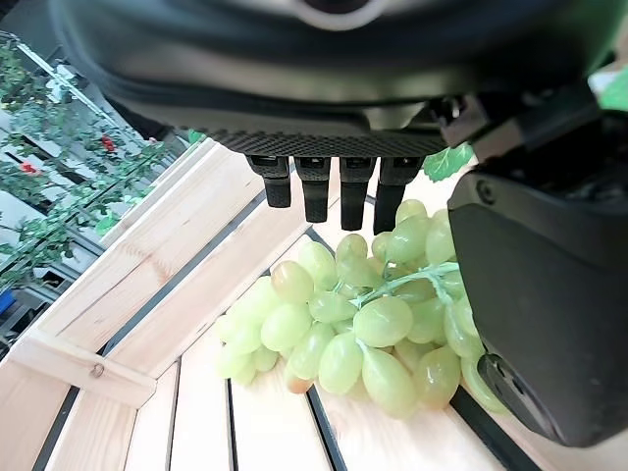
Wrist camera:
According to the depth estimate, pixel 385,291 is 158 millimetres from the camera.
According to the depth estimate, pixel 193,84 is 52 millimetres from the camera.
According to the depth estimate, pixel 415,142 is 72 millimetres from the camera.
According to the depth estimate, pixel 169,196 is 296 millimetres from the camera.
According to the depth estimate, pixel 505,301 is 64 millimetres from the camera.
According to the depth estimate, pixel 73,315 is 294 millimetres from the camera.
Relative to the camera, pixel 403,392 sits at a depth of 136 millimetres.
